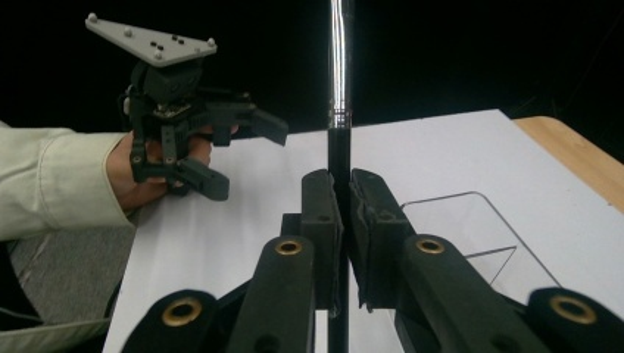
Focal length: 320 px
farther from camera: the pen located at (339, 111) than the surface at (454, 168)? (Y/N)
N
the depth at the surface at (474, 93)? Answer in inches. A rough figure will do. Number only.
46
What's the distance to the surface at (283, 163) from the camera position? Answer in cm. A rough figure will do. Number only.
40
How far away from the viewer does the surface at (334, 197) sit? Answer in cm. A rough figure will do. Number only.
9
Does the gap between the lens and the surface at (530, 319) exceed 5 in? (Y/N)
N
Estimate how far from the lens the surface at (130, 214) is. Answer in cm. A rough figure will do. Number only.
35
